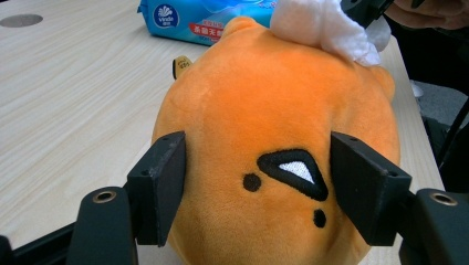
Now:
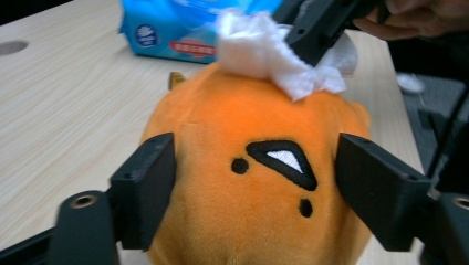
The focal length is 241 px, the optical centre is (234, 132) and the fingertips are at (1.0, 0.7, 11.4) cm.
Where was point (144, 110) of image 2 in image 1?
[163, 88]
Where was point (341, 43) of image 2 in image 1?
[377, 21]
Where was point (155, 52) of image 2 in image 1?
[173, 33]
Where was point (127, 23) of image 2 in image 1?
[147, 2]
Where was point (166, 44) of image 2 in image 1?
[185, 26]
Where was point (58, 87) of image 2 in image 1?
[75, 61]
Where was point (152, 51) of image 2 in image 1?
[169, 32]
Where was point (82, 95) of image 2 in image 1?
[101, 69]
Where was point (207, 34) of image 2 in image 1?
[226, 18]
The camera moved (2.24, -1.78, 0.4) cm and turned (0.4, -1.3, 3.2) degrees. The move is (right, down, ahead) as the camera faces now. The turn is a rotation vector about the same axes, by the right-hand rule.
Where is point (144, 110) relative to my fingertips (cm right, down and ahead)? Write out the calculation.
In image 1: (163, 88)
Lens distortion: small
Without the rotation = (163, 88) rotated by (-0.4, 1.3, -3.2) degrees = (167, 94)
Disparity in x = 167 - 144 = 23 px
Pixels from centre = 167 - 234 = -67 px
Depth = (focal length * move right - pixels from centre * move ahead) / disparity = (241 * 2.24 - (-67) * 0.4) / 23 = (539.84 - (-26.8)) / 23 = 566.64 / 23 = 24.6 cm
Right of the camera = (x - centre x) * depth / focal length = (144 - 234) * 24.6 / 241 = -9.2 cm
Down from the camera = (y - centre y) * depth / focal length = (110 - 132) * 24.6 / 241 = -2.2 cm
From the fingertips = (right, down, depth) - fingertips = (-9.2, -2.2, 24.6) - (1.0, 0.7, 11.4) = (-10.2, -2.9, 13.2) cm
Between the fingers? no
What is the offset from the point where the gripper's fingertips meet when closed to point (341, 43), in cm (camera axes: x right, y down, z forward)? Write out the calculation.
In image 1: (377, 21)
Lens distortion: small
Without the rotation = (377, 21) rotated by (-0.4, 1.3, -3.2) degrees = (378, 14)
Disparity in x = 378 - 341 = 37 px
Pixels from centre = 378 - 234 = 144 px
Depth = (focal length * move right - pixels from centre * move ahead) / disparity = (241 * 2.24 - 144 * 0.4) / 37 = (539.84 - 57.6) / 37 = 482.24 / 37 = 13.0 cm
Right of the camera = (x - centre x) * depth / focal length = (341 - 234) * 13.0 / 241 = 5.8 cm
Down from the camera = (y - centre y) * depth / focal length = (43 - 132) * 13.0 / 241 = -4.8 cm
From the fingertips = (right, down, depth) - fingertips = (5.8, -4.8, 13.0) - (1.0, 0.7, 11.4) = (4.8, -5.5, 1.6) cm
Between the fingers? no
